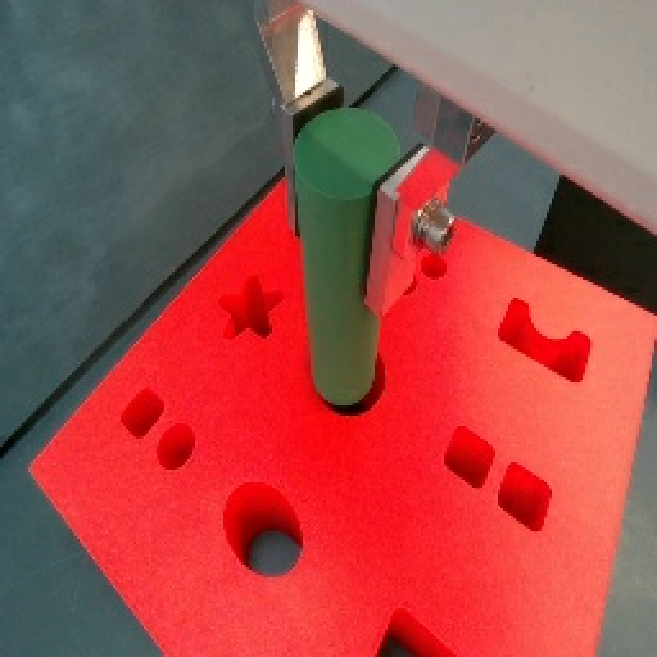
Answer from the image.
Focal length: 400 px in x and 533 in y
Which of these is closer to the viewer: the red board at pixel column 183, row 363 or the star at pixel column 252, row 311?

The red board

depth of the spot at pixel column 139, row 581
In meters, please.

Approximately 0.162 m

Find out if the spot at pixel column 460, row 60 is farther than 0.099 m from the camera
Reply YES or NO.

NO

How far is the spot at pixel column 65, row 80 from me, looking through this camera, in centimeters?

Approximately 27.1 cm

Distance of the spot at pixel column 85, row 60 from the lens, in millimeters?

Approximately 278 mm

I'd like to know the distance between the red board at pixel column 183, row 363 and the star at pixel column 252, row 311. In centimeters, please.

Approximately 5.2 cm

